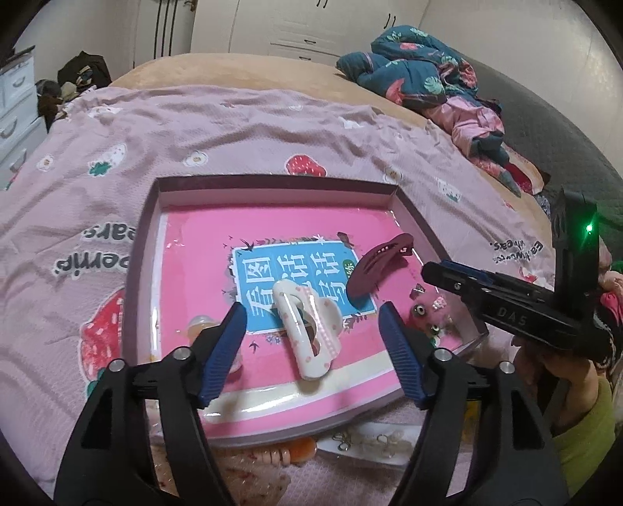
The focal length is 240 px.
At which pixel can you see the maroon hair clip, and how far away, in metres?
(376, 269), 0.222 metres

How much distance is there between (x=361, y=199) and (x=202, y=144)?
0.768 ft

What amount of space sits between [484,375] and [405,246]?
0.203 m

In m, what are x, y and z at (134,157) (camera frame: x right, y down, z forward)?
(-0.231, -0.119, 0.235)

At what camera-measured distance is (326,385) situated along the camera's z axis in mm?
159

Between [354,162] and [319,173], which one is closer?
[319,173]

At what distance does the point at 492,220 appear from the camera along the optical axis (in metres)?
0.389

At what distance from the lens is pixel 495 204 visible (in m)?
0.452

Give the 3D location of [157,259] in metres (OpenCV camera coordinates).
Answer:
(-0.139, 0.011, 0.184)

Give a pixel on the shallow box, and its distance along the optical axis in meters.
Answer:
(273,183), 0.251 meters

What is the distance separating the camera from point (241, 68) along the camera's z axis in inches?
29.51

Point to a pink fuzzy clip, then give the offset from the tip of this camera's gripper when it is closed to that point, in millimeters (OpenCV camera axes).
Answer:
(428,310), offset (109, 23, 68)

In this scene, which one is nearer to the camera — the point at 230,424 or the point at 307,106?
the point at 230,424

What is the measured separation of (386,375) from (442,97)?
1158 millimetres

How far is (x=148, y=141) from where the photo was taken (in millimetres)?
252

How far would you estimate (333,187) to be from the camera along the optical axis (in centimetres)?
28.1

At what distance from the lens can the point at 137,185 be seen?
217mm

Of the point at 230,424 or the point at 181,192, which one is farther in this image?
the point at 181,192

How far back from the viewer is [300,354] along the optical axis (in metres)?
0.147

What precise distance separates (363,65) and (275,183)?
3.975 feet
